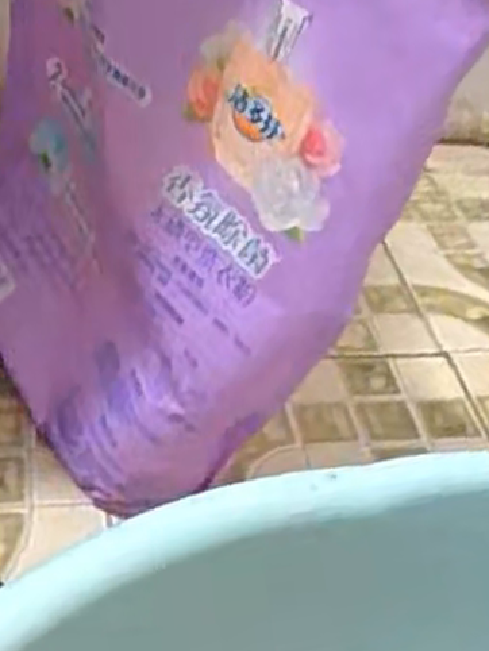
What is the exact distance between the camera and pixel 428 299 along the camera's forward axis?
0.940 m

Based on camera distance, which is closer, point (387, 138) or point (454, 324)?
point (387, 138)

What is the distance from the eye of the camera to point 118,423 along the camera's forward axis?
26.69 inches

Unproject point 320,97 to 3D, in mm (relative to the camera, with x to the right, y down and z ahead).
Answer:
(40, -118, 528)

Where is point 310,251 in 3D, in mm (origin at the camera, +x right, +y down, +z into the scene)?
(35, -40, 555)

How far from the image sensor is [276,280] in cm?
56.9

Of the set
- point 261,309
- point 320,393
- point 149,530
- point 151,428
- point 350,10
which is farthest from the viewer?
point 320,393

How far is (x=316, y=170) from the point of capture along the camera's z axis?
0.537 m

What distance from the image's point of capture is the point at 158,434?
2.123 feet

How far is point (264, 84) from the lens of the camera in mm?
547

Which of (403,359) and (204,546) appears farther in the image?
(403,359)

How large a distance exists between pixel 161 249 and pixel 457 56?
0.209m

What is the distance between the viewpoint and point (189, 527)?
47.1 centimetres

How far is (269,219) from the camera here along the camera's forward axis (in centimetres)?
56.1

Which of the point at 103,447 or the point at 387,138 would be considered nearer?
the point at 387,138

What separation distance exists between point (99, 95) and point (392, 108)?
0.245 metres

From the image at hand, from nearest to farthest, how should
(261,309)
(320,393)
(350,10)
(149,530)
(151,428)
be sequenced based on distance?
1. (149,530)
2. (350,10)
3. (261,309)
4. (151,428)
5. (320,393)

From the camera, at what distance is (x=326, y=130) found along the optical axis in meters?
0.530

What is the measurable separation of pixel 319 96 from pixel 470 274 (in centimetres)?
49.3

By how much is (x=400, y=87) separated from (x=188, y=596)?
0.267 meters

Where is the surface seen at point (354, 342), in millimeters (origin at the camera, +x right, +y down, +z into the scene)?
(93, 13, 881)

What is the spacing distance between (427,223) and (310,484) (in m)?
0.608

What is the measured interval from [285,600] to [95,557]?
113mm
